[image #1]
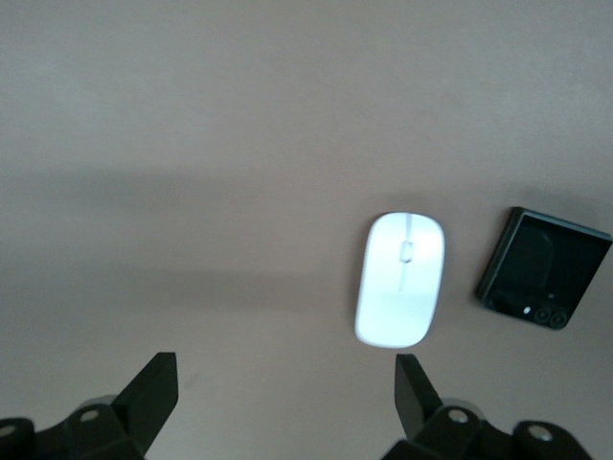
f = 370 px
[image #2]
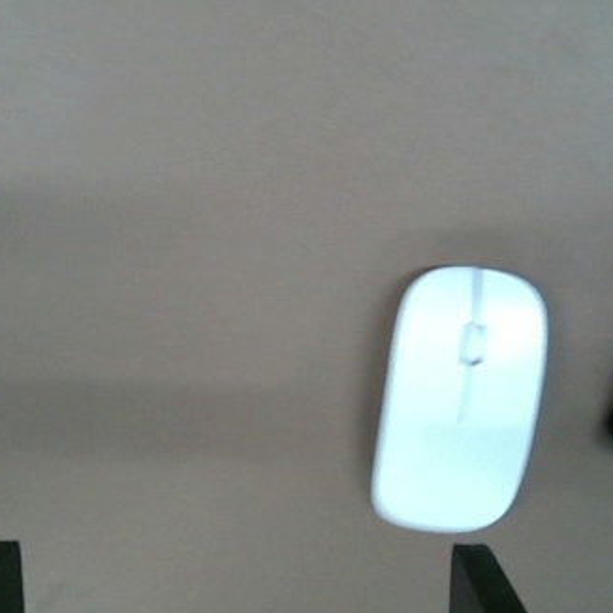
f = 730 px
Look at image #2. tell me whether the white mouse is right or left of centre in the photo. right
